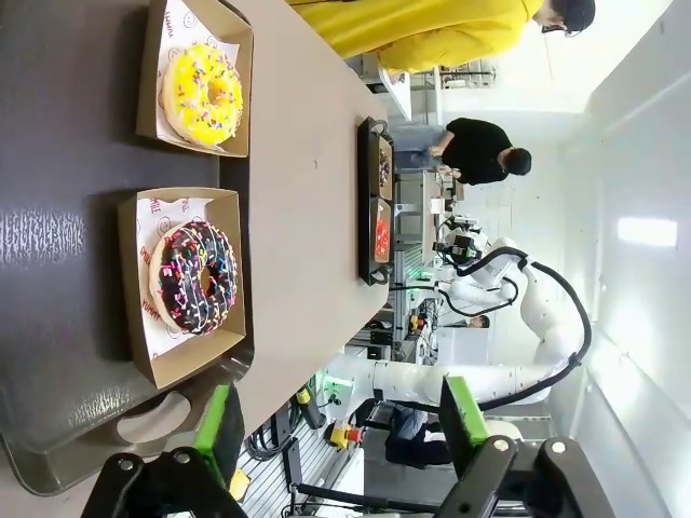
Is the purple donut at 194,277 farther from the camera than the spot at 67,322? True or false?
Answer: True.
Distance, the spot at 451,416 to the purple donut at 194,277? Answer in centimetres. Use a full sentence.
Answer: From the spot at 451,416 to the purple donut at 194,277 it is 23.7 cm.
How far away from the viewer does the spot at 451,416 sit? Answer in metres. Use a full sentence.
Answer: Measured from the camera, the spot at 451,416 is 0.111 m away.
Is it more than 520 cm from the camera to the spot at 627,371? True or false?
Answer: False.
